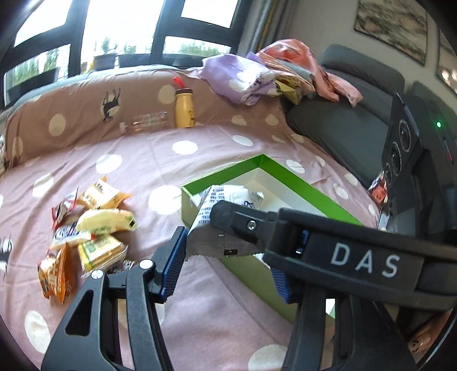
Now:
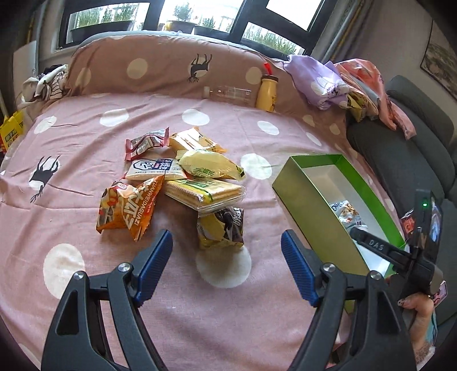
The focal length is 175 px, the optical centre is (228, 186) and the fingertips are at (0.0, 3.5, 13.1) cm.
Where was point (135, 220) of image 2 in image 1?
[57, 288]
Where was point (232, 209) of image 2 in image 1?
[124, 264]
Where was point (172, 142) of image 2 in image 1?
[82, 202]
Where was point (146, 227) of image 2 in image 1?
[64, 293]
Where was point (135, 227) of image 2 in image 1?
[59, 293]
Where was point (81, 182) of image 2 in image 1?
[28, 257]
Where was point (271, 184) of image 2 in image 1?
[181, 215]
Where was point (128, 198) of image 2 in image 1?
[47, 272]
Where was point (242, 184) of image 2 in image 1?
[147, 227]
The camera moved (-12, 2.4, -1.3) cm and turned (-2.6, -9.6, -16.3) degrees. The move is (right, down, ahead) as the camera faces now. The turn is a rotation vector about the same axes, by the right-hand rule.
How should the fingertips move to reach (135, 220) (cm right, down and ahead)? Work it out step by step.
Same point in image 1: (57, 288)
Lens distortion: too large to triangulate
Depth ≈ 15.6 cm
Right of the camera ≈ -9.4 cm
Down from the camera ≈ 3.4 cm
Offset = (right, down, depth) - fingertips = (-9.4, 3.4, 15.6) - (0.0, 3.5, 13.1) = (-9.4, -0.1, 2.5) cm
Is that point where the fingertips would close? no
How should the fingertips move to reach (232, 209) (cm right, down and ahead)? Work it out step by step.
Same point in image 1: (124, 264)
Lens distortion: too large to triangulate
Depth ≈ 20.0 cm
Right of the camera = (x - centre x) · depth / focal length = (232 - 228) · 20.0 / 175 = 0.5 cm
Down from the camera = (y - centre y) · depth / focal length = (209 - 186) · 20.0 / 175 = 2.6 cm
Offset = (right, down, depth) - fingertips = (0.5, 2.6, 20.0) - (0.0, 3.5, 13.1) = (0.5, -0.9, 6.9) cm
Is that point where the fingertips would close? no
